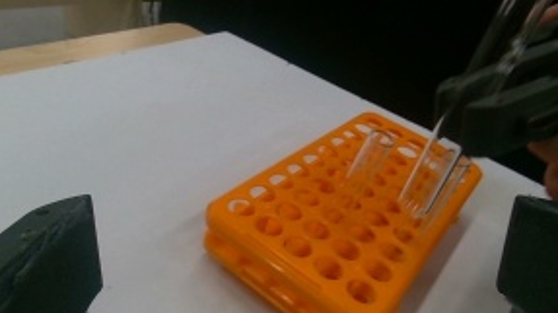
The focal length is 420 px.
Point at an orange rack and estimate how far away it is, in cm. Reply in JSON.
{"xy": [331, 257], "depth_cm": 25.3}
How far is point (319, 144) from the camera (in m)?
0.354
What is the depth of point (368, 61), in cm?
117.4
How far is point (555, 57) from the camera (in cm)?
19.0
